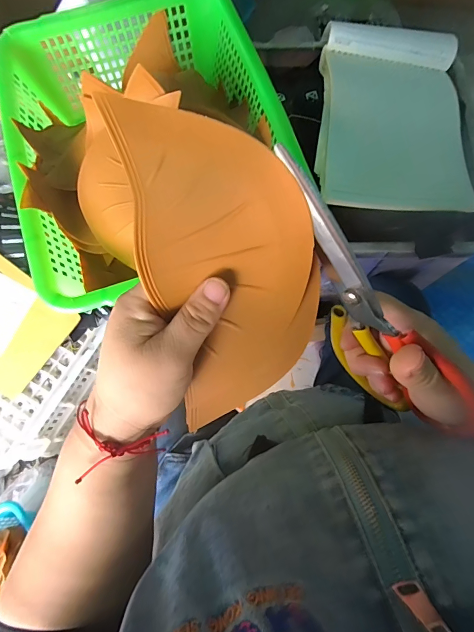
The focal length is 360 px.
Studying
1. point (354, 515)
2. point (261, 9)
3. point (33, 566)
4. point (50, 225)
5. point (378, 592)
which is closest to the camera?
point (378, 592)

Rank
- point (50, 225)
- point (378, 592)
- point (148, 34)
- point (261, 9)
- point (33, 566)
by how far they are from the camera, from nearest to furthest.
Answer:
1. point (378, 592)
2. point (33, 566)
3. point (50, 225)
4. point (148, 34)
5. point (261, 9)

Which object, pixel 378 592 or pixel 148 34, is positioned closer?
pixel 378 592

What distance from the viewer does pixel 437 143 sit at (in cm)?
46.3

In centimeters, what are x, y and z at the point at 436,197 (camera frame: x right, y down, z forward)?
(23.8, -14.1, 42.3)

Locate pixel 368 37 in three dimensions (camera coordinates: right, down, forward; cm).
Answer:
(17.7, -37.7, 48.1)

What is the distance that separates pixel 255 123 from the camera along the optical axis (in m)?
0.429

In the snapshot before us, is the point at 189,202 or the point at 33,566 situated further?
the point at 33,566

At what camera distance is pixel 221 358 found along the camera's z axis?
23.3 centimetres

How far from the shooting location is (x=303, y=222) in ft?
0.672

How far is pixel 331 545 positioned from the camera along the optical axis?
0.620ft

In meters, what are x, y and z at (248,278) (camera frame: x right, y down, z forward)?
(0.007, -0.023, 0.220)

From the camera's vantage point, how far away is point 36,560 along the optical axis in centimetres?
22.6

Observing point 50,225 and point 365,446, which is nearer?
point 365,446

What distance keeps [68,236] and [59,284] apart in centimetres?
7.5

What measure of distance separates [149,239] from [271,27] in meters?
1.562

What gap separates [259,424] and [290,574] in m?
0.172

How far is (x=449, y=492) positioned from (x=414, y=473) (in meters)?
0.020

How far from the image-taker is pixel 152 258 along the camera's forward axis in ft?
0.653

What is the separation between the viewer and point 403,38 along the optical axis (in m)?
0.486

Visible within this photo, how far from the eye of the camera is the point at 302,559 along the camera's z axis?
184 mm

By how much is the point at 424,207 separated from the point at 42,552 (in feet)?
1.578

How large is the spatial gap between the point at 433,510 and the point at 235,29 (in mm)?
512
